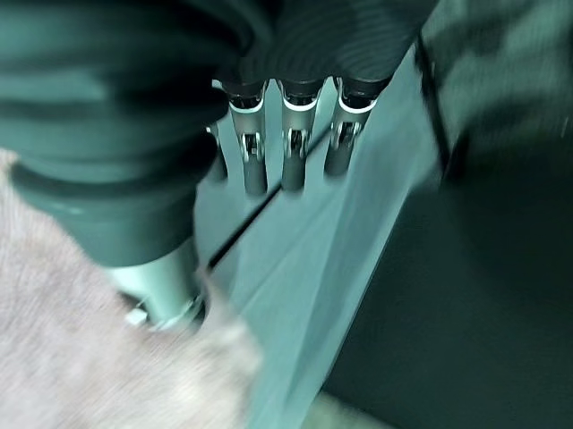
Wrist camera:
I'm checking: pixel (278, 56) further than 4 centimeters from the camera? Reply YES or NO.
YES
